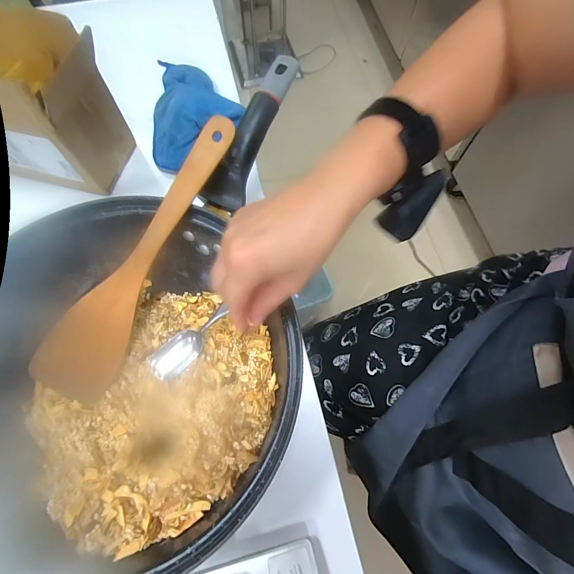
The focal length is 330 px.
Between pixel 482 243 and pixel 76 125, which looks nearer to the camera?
pixel 76 125

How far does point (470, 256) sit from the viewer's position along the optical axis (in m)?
1.412

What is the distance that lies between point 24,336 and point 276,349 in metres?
0.274

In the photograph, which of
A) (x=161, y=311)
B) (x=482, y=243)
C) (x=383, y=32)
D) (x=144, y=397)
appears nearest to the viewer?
(x=144, y=397)

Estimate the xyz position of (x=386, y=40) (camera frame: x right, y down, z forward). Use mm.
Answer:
(561, -1382, 1873)

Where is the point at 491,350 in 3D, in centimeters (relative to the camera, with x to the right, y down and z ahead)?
(19.8, 6.1, 32.3)

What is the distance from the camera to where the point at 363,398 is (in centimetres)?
40.5

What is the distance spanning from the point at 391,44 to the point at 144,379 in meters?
2.236

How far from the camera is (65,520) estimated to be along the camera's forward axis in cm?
28.3

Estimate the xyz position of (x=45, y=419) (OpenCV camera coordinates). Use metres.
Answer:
(-0.244, 0.134, 0.337)

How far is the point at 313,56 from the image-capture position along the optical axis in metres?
1.756

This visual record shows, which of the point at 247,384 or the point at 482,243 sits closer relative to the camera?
the point at 247,384

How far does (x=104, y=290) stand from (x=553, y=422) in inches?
16.20

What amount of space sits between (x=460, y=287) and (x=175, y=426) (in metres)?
0.362

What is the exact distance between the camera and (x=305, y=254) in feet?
0.752

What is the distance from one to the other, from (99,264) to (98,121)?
179mm

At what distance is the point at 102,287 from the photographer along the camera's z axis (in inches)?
13.49

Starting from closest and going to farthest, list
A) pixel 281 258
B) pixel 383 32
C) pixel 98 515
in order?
pixel 281 258 → pixel 98 515 → pixel 383 32

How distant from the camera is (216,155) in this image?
319mm

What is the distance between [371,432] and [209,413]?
0.199 m

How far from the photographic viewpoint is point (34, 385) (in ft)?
1.140

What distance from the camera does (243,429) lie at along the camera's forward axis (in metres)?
0.294

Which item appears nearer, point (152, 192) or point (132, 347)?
point (132, 347)
